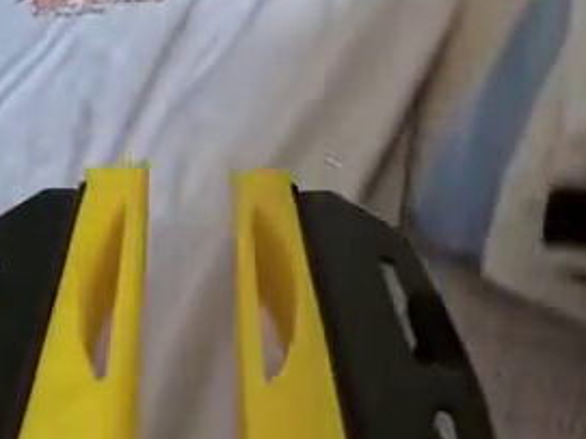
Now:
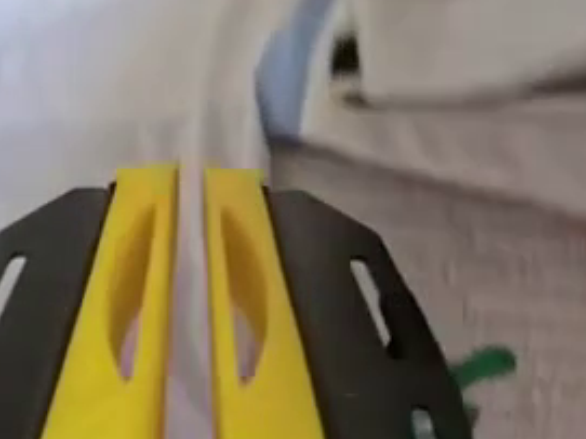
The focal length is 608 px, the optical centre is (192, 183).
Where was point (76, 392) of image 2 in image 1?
moved
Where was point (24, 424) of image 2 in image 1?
on the gripper
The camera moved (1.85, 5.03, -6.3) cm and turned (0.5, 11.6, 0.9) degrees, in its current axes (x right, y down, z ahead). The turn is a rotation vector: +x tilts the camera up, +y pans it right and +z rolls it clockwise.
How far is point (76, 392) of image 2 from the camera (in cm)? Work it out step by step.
In image 1: it moved, so can't triangulate
Depth by eye: about 7.5 cm
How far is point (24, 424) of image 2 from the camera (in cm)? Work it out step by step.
In image 1: it moves with the camera, so can't triangulate
Depth by eye: about 7.0 cm
